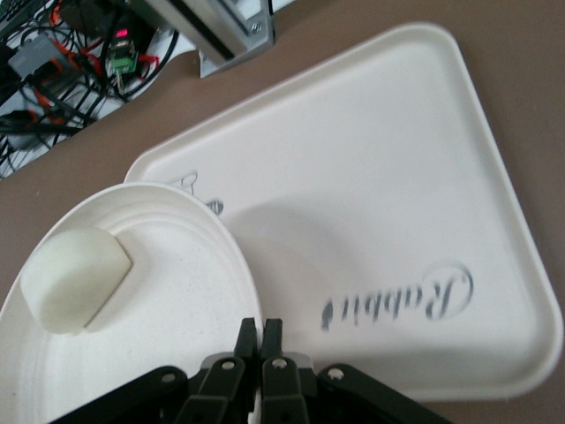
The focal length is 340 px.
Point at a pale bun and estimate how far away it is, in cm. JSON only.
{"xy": [75, 278], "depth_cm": 19.5}
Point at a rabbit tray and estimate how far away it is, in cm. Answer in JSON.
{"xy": [380, 203], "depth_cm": 21.0}
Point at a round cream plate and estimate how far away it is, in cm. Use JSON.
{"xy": [177, 291], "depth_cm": 20.0}
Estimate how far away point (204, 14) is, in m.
0.271
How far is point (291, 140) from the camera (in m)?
0.259
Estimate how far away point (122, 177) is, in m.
0.361
